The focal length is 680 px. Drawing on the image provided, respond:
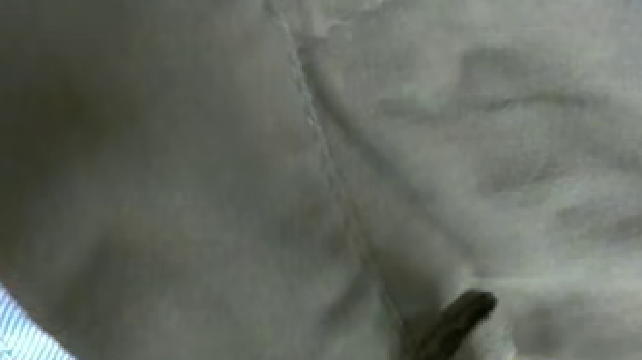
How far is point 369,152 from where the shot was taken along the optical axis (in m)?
0.122

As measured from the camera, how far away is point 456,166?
0.128m

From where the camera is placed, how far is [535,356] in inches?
6.04

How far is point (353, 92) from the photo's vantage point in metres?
0.117

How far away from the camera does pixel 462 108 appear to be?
0.126 meters

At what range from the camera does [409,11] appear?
0.376ft

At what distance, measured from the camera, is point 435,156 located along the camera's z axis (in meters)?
0.126

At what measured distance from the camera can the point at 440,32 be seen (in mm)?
118
